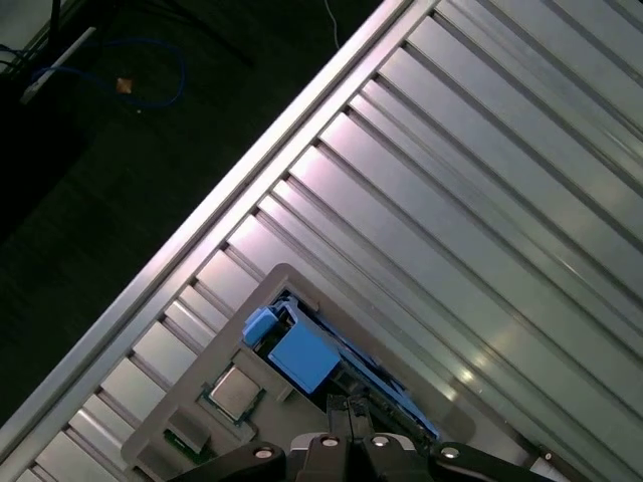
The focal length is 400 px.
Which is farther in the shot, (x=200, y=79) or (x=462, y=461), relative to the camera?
(x=200, y=79)

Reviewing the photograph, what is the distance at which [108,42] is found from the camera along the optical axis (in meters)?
1.131

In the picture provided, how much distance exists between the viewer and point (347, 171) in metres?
0.345

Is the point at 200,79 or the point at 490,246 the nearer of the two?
the point at 490,246

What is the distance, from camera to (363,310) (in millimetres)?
337

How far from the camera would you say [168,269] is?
1.102 feet

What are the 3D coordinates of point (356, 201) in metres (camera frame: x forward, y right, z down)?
(0.341, 0.029, -0.038)

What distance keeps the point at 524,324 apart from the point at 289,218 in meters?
0.222

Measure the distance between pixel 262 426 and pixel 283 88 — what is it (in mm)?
1012

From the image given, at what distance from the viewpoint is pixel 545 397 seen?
0.338 m

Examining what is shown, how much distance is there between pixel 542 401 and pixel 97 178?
1.171 meters

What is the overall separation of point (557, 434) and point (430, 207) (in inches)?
8.78

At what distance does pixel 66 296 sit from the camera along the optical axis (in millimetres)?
1088

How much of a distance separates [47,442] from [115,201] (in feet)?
2.973

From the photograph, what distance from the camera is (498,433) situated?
0.335 meters

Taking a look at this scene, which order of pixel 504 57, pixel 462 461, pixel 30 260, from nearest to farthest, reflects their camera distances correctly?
1. pixel 462 461
2. pixel 504 57
3. pixel 30 260

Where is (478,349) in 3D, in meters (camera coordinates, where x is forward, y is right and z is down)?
(0.338, 0.134, 0.089)

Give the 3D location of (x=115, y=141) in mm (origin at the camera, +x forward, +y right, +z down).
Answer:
(1119, -587, -296)

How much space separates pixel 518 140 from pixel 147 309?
0.352 meters

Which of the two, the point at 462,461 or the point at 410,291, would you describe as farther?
the point at 410,291

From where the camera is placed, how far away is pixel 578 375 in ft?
1.116

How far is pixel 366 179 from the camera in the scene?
34.3 centimetres

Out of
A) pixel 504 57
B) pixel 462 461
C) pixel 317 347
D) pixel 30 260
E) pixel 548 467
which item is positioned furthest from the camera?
pixel 30 260
